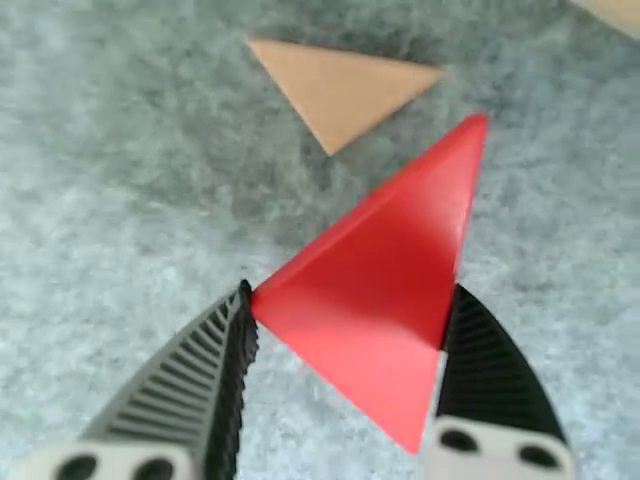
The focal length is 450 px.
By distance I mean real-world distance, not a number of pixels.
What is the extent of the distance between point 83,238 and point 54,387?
0.233 feet

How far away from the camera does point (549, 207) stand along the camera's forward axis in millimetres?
130

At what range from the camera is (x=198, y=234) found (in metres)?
0.14

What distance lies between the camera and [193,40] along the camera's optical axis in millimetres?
117

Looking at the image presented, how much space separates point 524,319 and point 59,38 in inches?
6.23

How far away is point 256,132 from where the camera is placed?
0.13 metres

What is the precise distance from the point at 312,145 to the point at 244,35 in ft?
0.11

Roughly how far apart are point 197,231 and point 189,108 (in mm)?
38

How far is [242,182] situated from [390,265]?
0.171ft

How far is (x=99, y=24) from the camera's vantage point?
11.7cm

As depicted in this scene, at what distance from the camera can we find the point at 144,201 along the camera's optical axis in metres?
0.14

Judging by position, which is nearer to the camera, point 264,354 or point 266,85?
point 266,85

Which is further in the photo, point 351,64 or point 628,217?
point 628,217

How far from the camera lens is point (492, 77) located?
4.56 inches

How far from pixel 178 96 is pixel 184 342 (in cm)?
6.8

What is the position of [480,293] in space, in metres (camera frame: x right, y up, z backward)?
(0.051, -0.015, -0.143)

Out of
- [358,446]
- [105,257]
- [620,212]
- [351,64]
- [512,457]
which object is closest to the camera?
[512,457]

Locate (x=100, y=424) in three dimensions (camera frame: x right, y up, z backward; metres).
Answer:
(-0.037, -0.031, -0.077)

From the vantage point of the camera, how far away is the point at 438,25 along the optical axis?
0.11m

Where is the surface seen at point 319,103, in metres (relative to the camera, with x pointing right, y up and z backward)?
(0.000, 0.035, -0.112)

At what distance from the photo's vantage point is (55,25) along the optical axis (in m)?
0.12

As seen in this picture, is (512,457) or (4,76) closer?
(512,457)

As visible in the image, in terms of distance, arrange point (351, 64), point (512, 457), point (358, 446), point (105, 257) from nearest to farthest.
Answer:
point (512, 457) < point (351, 64) < point (105, 257) < point (358, 446)
